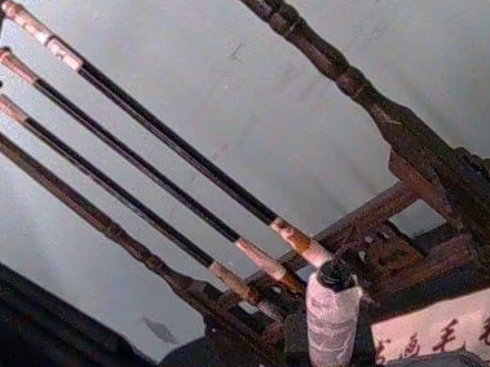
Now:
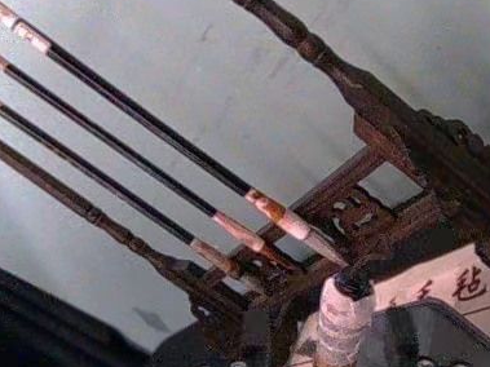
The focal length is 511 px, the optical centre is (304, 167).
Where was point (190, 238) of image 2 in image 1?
[209, 261]
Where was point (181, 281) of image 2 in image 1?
[196, 301]
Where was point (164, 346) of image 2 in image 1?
[171, 358]
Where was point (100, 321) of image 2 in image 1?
[107, 328]
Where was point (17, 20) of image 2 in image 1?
[51, 36]
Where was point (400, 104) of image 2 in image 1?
[437, 141]
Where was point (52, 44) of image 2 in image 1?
[84, 62]
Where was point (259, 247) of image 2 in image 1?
[280, 275]
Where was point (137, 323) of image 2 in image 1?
[145, 333]
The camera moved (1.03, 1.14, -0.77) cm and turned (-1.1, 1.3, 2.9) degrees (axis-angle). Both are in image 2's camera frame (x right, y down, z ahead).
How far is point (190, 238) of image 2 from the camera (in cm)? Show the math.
Match in image 1: (209, 261)
Lens distortion: small
With the camera's turn undone = (209, 261) rotated by (1.1, -1.3, -2.9) degrees = (202, 256)
Shift in y = 256 - 238 = 18 px
Pixels from centre = 256 - 167 = 89 px
Depth = (focal length * move down - pixels from centre * move ahead) / shift = (511 * 1.14 - 89 * (-0.77)) / 18 = (582.54 - (-68.53)) / 18 = 651.07 / 18 = 36.2 cm
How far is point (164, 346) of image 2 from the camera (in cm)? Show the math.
Match in image 1: (171, 358)
Lens distortion: small
With the camera's turn undone = (171, 358) rotated by (1.1, -1.3, -2.9) degrees = (169, 355)
Shift in y = 355 - 346 = 9 px, too small to triangulate
Depth by eye ≈ 87.7 cm
